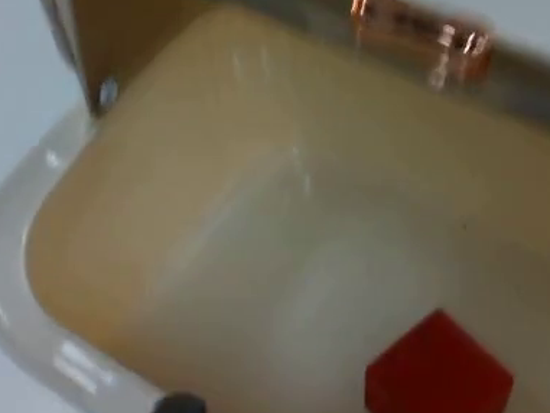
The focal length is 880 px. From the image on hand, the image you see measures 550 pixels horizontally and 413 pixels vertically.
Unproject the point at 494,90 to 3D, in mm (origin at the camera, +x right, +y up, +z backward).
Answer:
(67, 36, -273)

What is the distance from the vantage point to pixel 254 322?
1.617 ft

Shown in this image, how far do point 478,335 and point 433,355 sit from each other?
0.223ft

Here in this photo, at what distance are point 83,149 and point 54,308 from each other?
0.08m

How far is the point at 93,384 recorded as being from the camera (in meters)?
0.34

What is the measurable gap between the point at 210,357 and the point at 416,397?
0.409 feet

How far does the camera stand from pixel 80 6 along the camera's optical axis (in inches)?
14.33

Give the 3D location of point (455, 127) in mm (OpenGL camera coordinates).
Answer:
(98, 43, -484)

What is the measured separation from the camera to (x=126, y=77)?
1.390 feet

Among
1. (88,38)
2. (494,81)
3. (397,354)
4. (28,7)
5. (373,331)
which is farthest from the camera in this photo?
(28,7)

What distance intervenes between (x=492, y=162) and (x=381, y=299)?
0.10 meters

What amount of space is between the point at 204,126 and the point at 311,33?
20.7 cm

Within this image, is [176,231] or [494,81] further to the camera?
[176,231]

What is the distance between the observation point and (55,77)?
60.6cm

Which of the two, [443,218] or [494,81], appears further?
[443,218]

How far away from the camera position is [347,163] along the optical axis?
544 mm

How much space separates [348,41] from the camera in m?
0.29

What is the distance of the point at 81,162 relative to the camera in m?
0.42

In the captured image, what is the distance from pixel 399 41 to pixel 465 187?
0.24 m

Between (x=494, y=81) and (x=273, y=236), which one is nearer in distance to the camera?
(x=494, y=81)

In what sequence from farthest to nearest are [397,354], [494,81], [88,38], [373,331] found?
[373,331], [397,354], [88,38], [494,81]

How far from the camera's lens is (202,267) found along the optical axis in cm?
51.5

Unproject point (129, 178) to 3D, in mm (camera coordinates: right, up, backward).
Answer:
(-76, 15, -456)
